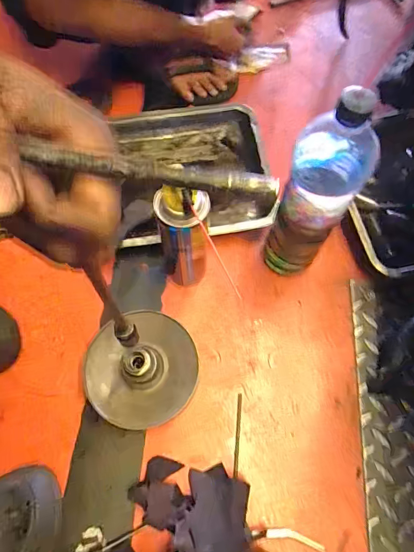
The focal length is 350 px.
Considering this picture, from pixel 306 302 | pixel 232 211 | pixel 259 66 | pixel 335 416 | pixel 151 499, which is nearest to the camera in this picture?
pixel 151 499

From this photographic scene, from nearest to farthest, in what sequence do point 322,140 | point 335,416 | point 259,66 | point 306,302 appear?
point 322,140 < point 335,416 < point 306,302 < point 259,66

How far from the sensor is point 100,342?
0.50 m

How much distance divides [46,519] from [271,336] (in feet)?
1.24

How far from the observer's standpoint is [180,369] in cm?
51.5

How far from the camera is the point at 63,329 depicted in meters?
0.54

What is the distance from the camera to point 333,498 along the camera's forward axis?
1.516 ft

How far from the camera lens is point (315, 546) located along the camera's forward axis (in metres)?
0.44

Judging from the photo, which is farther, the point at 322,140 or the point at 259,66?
the point at 259,66

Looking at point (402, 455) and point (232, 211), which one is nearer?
point (402, 455)

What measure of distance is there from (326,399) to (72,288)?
16.74 inches

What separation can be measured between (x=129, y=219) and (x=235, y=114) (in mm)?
274

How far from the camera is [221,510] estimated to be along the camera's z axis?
44.5 centimetres

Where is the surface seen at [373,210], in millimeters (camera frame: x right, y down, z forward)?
(282, -110, 597)

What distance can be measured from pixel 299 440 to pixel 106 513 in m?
0.27

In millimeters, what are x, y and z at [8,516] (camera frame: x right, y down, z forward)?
(-236, 286, 419)

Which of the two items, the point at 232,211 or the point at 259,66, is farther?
the point at 259,66

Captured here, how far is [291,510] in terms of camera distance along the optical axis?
0.46m

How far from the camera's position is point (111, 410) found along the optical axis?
1.555 ft

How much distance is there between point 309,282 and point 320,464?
0.854 feet

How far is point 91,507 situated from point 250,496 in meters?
0.20

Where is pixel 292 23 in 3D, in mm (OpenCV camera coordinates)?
(198, -581, 814)

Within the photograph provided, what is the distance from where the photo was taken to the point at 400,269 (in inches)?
21.50
